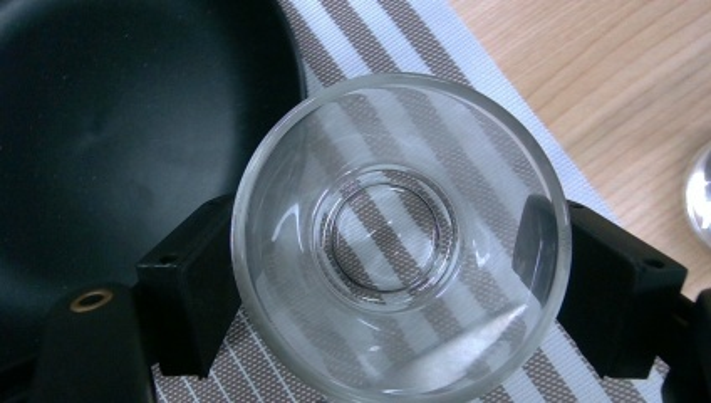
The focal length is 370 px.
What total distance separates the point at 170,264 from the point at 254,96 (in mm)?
116

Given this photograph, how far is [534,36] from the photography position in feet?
0.553

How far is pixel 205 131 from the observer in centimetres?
17.2

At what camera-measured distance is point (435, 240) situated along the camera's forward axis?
0.478ft

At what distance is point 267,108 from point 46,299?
135mm

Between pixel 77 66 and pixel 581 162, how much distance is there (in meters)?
0.246

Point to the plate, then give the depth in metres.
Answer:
(108,126), 0.178 metres

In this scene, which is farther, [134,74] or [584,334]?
[134,74]

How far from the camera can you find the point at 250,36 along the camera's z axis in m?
0.162

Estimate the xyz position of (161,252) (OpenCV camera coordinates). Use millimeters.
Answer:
(-38, 10, 72)

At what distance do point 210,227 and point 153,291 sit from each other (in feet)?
0.057

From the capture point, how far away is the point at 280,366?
16.4 centimetres

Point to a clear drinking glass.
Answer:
(394,151)

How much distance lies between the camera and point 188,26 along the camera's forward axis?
0.573ft

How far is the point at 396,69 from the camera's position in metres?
0.172

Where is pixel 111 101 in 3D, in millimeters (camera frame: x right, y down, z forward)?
(-121, -50, 179)

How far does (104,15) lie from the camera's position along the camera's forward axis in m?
0.182

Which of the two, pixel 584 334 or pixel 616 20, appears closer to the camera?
pixel 584 334

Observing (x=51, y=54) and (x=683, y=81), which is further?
(x=51, y=54)
